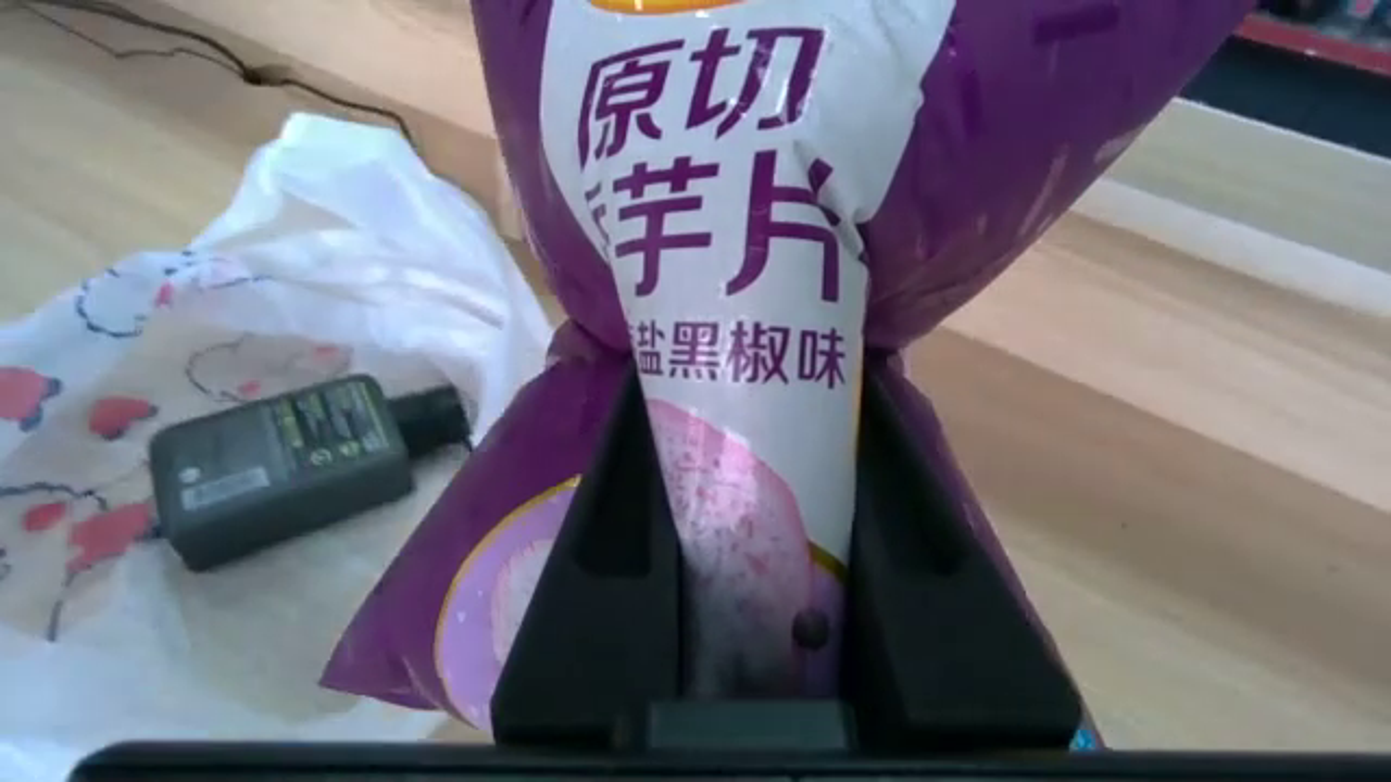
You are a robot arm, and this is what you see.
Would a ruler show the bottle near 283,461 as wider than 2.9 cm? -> yes
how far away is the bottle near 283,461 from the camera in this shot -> 31.4 cm
